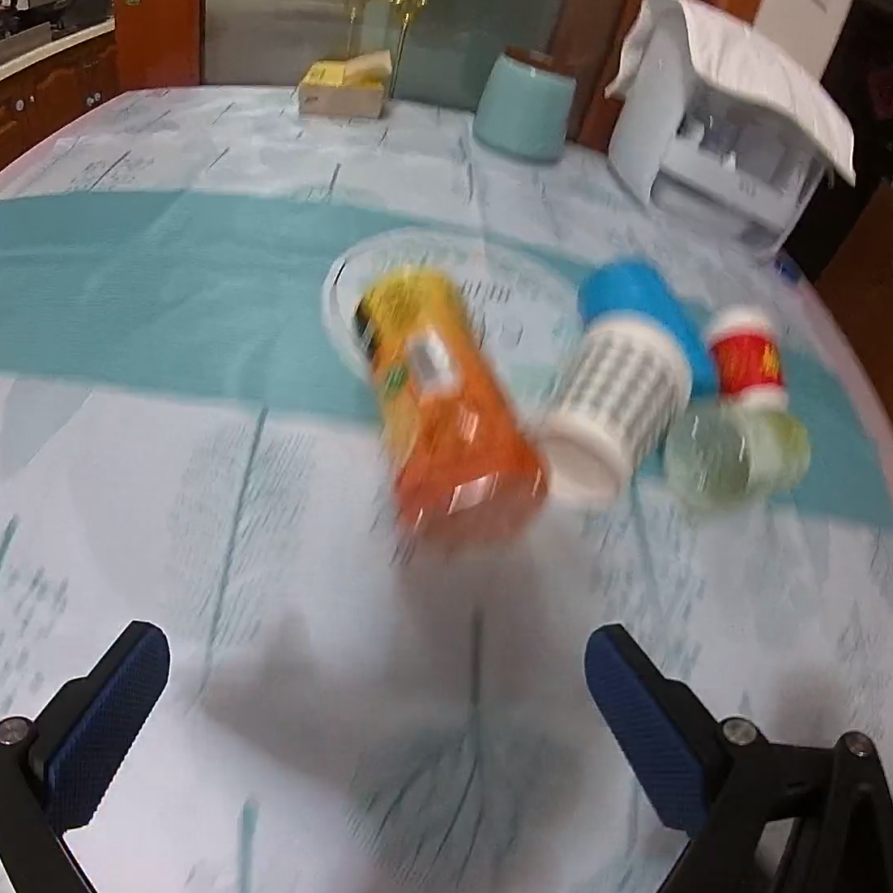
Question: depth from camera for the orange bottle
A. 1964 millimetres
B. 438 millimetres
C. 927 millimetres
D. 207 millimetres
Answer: D

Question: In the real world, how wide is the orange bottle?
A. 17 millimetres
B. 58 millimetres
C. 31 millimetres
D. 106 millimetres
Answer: B

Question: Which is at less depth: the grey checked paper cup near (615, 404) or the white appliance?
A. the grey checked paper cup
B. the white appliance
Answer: A

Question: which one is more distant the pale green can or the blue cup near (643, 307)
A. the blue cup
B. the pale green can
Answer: A

